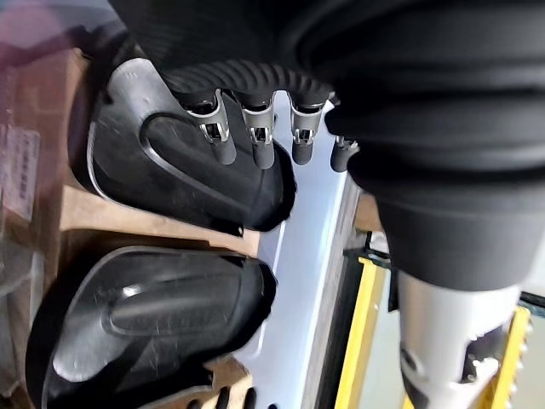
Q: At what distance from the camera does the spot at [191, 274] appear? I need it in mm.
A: 301 millimetres, roughly.
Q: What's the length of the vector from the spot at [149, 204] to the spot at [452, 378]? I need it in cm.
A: Estimated: 25.8 centimetres.
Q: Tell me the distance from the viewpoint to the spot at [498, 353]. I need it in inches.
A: About 2.5 inches.
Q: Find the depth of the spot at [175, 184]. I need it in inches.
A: 11.0 inches or so.
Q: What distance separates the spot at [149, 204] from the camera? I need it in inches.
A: Its depth is about 10.1 inches.
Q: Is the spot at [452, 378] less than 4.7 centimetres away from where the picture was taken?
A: no
